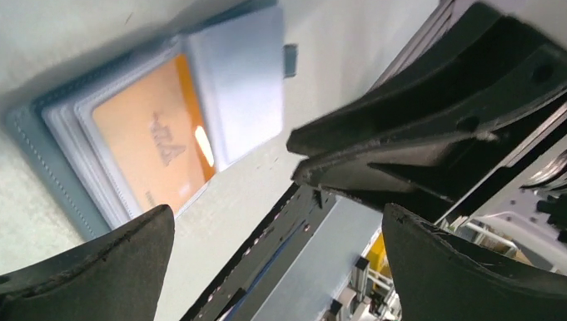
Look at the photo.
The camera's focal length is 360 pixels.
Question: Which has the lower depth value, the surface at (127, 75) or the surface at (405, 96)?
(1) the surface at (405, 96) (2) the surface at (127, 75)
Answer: 2

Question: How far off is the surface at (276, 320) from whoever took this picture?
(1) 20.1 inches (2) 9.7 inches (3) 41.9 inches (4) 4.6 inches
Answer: 1

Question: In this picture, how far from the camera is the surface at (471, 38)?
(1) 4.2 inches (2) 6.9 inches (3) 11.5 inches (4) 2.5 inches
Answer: 2

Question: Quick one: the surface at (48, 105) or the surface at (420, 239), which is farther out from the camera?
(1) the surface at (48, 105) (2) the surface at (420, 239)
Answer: 1

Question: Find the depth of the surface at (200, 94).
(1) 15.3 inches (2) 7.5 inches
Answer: 2

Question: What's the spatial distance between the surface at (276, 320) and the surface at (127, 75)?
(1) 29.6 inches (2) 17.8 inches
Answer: 2

